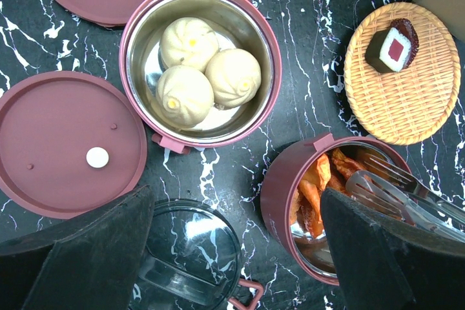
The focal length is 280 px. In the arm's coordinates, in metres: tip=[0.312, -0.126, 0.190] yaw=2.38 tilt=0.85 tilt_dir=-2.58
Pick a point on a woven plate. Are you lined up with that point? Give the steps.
Woven plate: pixel (402, 103)
Going straight down, the gripper lands at: (196, 164)
Offset right in the image ≈ 0.271 m
Offset up in the image ≈ 0.077 m
Image right, in the arm's axes = (cos(yaw), sin(yaw)) = (cos(2.38), sin(2.38)) = (-0.724, 0.690)
Image up, in the arm's axes = (-sin(yaw), cos(yaw)) = (-0.690, -0.724)
Move = offset right × image right + offset up × image up = 0.271 × (-0.724, 0.690) + 0.077 × (-0.690, -0.724) = (-0.249, 0.131) m
Target = tip + move = (0.312, -0.126) + (-0.249, 0.131) = (0.063, 0.005) m
Length of the move = √((-0.249)² + 0.131²) = 0.281 m
Lined up (within 0.02 m)? 0.281 ≥ 0.02, so no
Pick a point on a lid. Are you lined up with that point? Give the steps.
Lid: pixel (65, 137)
Going straight down, the gripper lands at: (196, 164)
Offset right in the image ≈ -0.132 m
Offset up in the image ≈ 0.031 m
Image right, in the arm's axes = (cos(yaw), sin(yaw)) = (cos(2.38), sin(2.38)) = (-0.724, 0.690)
Image up, in the arm's axes = (-sin(yaw), cos(yaw)) = (-0.690, -0.724)
Move = offset right × image right + offset up × image up = -0.132 × (-0.724, 0.690) + 0.031 × (-0.690, -0.724) = (0.074, -0.114) m
Target = tip + move = (0.312, -0.126) + (0.074, -0.114) = (0.386, -0.240) m
Length of the move = √(0.074² + (-0.114)²) = 0.136 m
Lined up (within 0.02 m)? 0.136 ≥ 0.02, so no
